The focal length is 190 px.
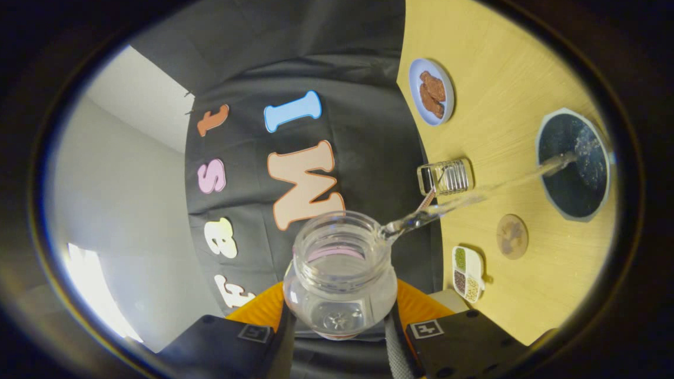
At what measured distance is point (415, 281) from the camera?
65.7 centimetres

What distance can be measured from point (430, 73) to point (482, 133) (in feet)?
0.769

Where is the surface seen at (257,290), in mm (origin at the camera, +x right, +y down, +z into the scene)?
(-427, 603, 827)

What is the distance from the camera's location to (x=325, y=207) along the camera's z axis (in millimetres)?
800

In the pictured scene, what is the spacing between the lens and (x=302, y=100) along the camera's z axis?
940 millimetres

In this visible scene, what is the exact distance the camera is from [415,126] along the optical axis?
2.450ft

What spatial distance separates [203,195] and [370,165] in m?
0.998

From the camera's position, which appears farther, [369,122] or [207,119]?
[207,119]

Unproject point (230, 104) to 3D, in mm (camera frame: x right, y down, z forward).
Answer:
(-730, -685, 1061)

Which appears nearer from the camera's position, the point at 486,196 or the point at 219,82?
the point at 486,196

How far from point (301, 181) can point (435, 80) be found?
2.259ft

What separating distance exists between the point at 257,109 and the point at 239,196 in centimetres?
59.8

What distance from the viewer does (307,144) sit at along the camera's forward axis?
34.98 inches

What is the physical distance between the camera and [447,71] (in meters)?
0.284

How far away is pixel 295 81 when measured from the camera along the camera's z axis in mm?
952

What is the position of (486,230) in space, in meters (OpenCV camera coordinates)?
(0.297, 0.087, 0.291)

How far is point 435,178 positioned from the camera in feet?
1.127

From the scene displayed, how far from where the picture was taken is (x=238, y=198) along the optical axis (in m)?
0.910

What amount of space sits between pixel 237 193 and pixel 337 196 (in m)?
0.535

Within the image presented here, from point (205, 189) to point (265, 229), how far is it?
0.540 metres

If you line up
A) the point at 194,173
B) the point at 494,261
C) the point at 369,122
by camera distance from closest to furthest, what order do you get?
the point at 494,261
the point at 369,122
the point at 194,173

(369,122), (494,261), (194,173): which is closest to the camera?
(494,261)

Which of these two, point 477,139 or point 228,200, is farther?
point 228,200
